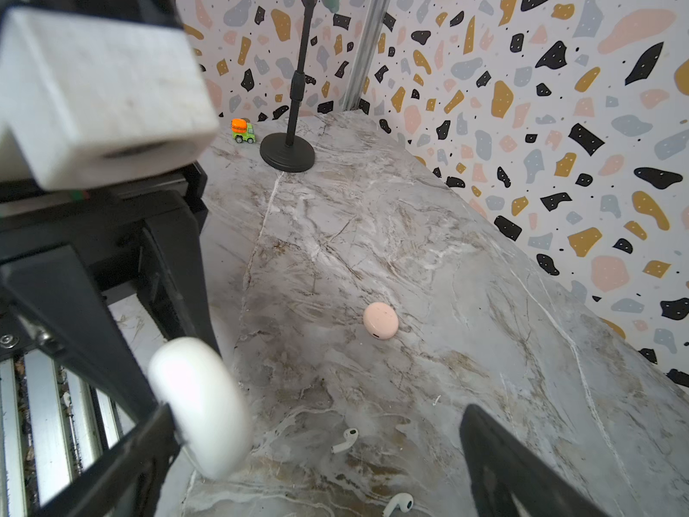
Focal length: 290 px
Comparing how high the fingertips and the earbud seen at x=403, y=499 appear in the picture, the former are higher.
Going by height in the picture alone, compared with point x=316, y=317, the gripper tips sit lower.
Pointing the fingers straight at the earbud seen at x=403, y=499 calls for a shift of 8.6 cm to the right and 24.2 cm down.
